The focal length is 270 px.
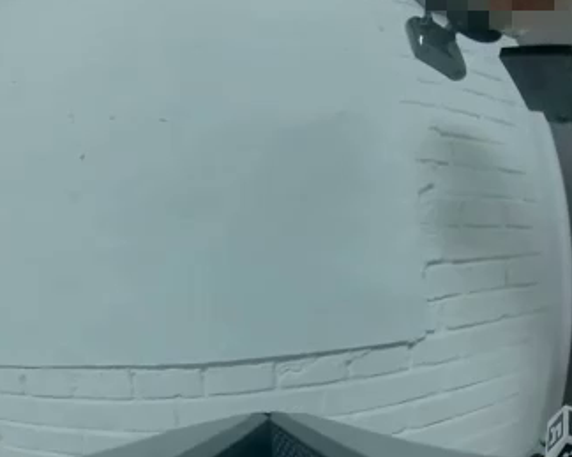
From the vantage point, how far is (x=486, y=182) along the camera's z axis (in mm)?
509

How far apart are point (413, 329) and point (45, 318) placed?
25.81 inches

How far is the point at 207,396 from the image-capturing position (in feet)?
1.170

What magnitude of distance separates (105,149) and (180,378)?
41.2cm

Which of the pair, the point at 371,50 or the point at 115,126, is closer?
the point at 115,126

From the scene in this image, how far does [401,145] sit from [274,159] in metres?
0.241

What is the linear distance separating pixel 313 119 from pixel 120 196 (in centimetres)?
35.0

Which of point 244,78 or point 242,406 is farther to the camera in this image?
point 244,78

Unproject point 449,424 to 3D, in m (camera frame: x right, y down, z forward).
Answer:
(0.338, 0.373, 0.393)

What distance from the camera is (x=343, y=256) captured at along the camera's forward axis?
1.412ft

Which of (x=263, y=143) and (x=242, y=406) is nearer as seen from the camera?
(x=242, y=406)

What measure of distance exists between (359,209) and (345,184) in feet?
0.157

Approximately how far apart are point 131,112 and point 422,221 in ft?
1.819

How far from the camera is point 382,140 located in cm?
48.4

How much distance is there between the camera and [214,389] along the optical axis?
36.1 cm

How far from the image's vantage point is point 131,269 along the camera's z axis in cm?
38.3

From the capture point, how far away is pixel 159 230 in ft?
1.315

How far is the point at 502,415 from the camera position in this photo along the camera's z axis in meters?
0.411

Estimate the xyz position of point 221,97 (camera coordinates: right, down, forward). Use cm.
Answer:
(-11.0, -23.3, 45.9)

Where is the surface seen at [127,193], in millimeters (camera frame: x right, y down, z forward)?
(-256, -67, 406)

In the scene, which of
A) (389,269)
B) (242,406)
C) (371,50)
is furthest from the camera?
(371,50)

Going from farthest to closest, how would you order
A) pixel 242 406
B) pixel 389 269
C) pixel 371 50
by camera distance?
pixel 371 50 → pixel 389 269 → pixel 242 406

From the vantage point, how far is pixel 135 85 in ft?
1.466
